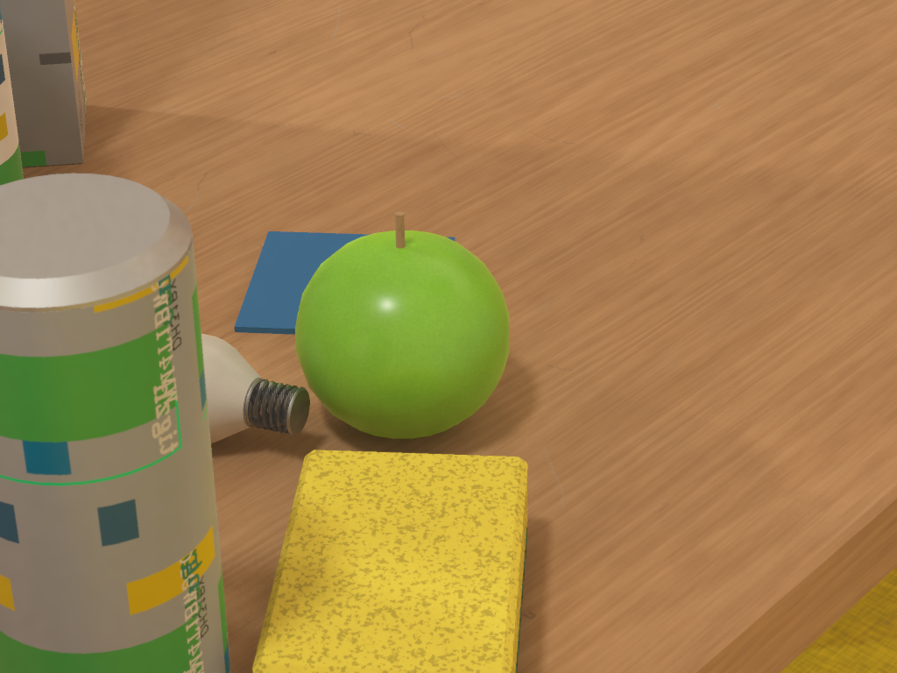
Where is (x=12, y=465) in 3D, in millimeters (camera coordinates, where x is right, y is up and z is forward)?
(-87, -26, 404)

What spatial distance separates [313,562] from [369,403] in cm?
7.6

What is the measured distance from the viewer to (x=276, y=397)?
55.6 centimetres

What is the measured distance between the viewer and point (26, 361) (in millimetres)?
389

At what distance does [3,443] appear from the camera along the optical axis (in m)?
0.402

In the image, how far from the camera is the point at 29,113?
0.719 m

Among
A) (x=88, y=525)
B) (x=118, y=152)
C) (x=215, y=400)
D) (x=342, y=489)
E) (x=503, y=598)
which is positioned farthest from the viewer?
(x=118, y=152)

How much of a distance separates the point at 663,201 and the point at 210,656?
30.6cm

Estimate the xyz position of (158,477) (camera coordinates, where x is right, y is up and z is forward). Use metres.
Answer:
(-0.059, -0.029, 0.412)

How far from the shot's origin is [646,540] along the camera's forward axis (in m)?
0.534

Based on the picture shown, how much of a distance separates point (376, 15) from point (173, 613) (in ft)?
1.518

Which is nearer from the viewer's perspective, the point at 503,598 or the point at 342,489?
the point at 503,598

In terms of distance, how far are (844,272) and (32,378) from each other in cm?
33.8

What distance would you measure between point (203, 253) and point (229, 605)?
188mm

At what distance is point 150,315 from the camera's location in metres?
0.394

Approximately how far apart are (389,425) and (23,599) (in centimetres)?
15.5

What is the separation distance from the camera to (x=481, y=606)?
1.538 ft

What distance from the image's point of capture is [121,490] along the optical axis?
0.408 metres

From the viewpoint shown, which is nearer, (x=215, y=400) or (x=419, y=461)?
(x=419, y=461)

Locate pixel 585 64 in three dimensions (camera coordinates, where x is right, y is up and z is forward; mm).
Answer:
(54, 108, 803)

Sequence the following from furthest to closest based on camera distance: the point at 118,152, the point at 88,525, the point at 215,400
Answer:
the point at 118,152
the point at 215,400
the point at 88,525

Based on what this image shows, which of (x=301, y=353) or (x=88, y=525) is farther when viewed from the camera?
(x=301, y=353)

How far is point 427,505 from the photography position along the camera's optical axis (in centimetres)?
50.3
